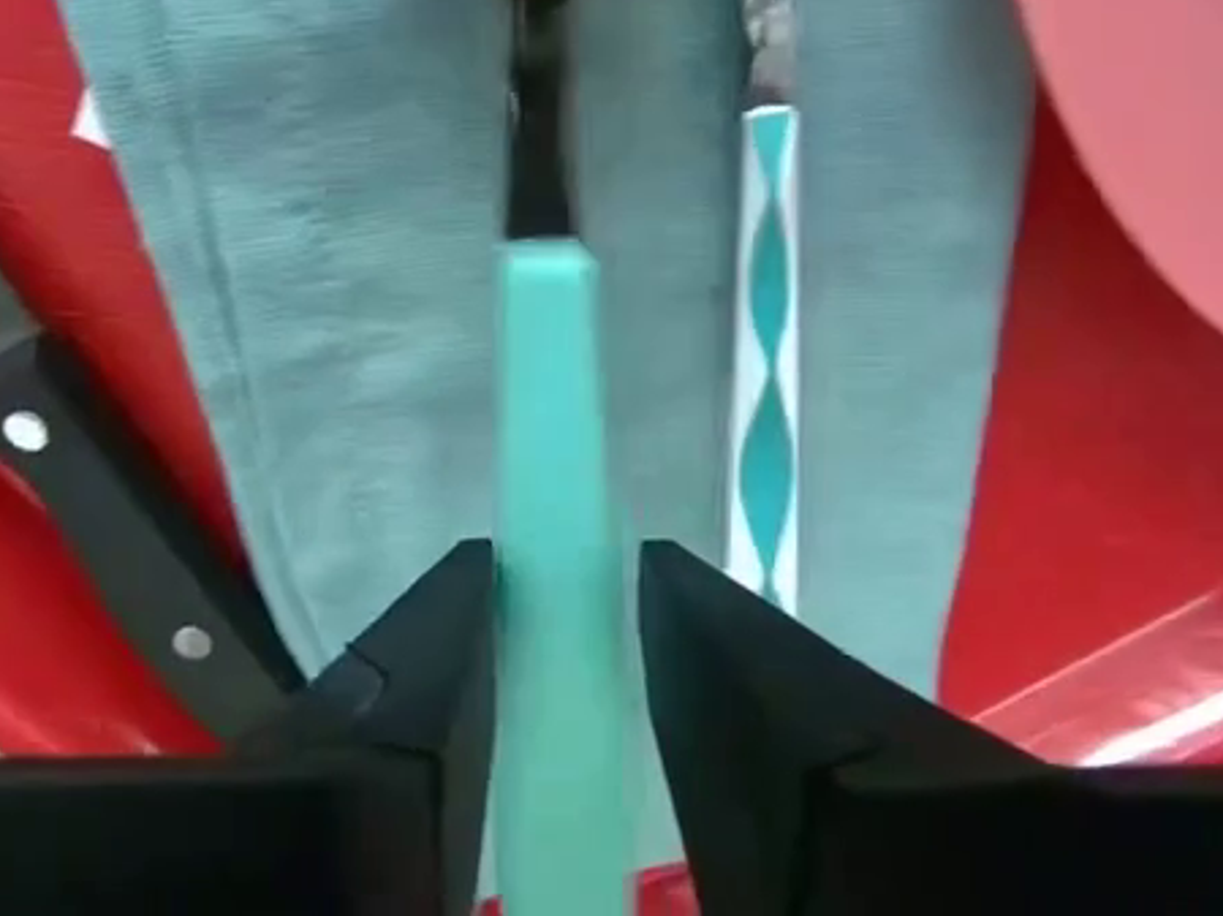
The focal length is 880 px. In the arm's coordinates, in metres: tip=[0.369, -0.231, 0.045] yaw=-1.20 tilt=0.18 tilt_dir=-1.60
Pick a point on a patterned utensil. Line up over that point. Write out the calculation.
Patterned utensil: pixel (770, 346)
Spot straight below the gripper: (579, 587)
Gap right in the image ≈ 0.032 m
Gap up in the image ≈ 0.023 m
Image right, in the arm's axes = (cos(yaw), sin(yaw)) = (cos(-1.20), sin(-1.20)) = (0.362, -0.932)
Image up, in the arm's axes = (-sin(yaw), cos(yaw)) = (0.932, 0.362)
Move = gap right · image right + gap up · image up = 0.032 · (0.362, -0.932) + 0.023 · (0.932, 0.362) = (0.033, -0.021) m
New position = tip + move = (0.369, -0.231) + (0.033, -0.021) = (0.402, -0.252) m
Distance to move = √(0.033² + (-0.021)²) = 0.039 m
Lined up to begin with (within 0.02 m)? 0.039 ≥ 0.02, so no
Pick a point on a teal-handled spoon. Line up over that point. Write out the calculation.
Teal-handled spoon: pixel (547, 482)
Spot straight below the gripper: (579, 587)
Gap right in the image ≈ -0.006 m
Gap up in the image ≈ 0.018 m
Image right, in the arm's axes = (cos(yaw), sin(yaw)) = (cos(-1.20), sin(-1.20)) = (0.362, -0.932)
Image up, in the arm's axes = (-sin(yaw), cos(yaw)) = (0.932, 0.362)
Move = gap right · image right + gap up · image up = -0.006 · (0.362, -0.932) + 0.018 · (0.932, 0.362) = (0.015, 0.012) m
New position = tip + move = (0.369, -0.231) + (0.015, 0.012) = (0.384, -0.219) m
Distance to move = √(0.015² + 0.012²) = 0.019 m
Lined up to begin with (within 0.02 m)? 0.019 < 0.02, so yes
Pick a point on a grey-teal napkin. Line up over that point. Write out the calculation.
Grey-teal napkin: pixel (327, 262)
Spot straight below the gripper: (579, 587)
Gap right in the image ≈ -0.029 m
Gap up in the image ≈ 0.035 m
Image right, in the arm's axes = (cos(yaw), sin(yaw)) = (cos(-1.20), sin(-1.20)) = (0.362, -0.932)
Image up, in the arm's axes = (-sin(yaw), cos(yaw)) = (0.932, 0.362)
Move = gap right · image right + gap up · image up = -0.029 · (0.362, -0.932) + 0.035 · (0.932, 0.362) = (0.022, 0.040) m
New position = tip + move = (0.369, -0.231) + (0.022, 0.040) = (0.391, -0.191) m
Distance to move = √(0.022² + 0.040²) = 0.046 m
Lined up to begin with (within 0.02 m)? 0.046 ≥ 0.02, so no
